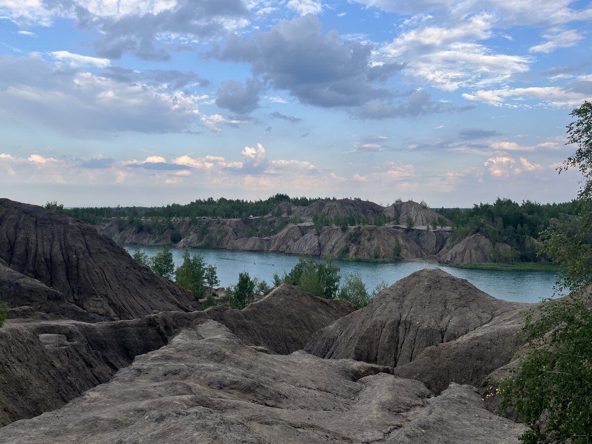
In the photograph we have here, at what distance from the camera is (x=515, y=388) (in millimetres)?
20984

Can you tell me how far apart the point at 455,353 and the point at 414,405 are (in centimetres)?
741

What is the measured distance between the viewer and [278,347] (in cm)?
4288

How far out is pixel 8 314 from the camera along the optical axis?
33.3 meters

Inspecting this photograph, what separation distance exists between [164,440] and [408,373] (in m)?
19.5

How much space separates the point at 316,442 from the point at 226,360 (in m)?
9.08

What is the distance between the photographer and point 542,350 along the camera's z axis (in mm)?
13734

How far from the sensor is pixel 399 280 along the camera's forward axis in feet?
133

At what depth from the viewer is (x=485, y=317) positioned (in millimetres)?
34812

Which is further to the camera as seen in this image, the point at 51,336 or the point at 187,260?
the point at 187,260

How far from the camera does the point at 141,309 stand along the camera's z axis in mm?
51469

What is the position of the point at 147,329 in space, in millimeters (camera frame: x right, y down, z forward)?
(-9966, 7223, 34219)

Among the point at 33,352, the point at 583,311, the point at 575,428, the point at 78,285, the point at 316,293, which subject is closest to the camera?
the point at 575,428

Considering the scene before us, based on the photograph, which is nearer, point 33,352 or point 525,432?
point 525,432

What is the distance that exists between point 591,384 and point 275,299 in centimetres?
3667

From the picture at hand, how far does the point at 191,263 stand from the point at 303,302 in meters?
35.2

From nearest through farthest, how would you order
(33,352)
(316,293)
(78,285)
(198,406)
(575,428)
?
(575,428), (198,406), (33,352), (78,285), (316,293)

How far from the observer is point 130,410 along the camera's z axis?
55.1 ft

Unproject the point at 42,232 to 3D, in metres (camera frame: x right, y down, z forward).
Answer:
(-27.90, 1.17, 56.25)

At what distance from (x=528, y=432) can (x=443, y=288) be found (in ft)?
88.9

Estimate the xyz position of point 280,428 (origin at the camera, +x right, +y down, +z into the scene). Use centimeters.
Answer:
(-50, 666, 1648)

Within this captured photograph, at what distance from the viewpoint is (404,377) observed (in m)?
29.9

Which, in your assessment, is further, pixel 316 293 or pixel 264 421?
pixel 316 293
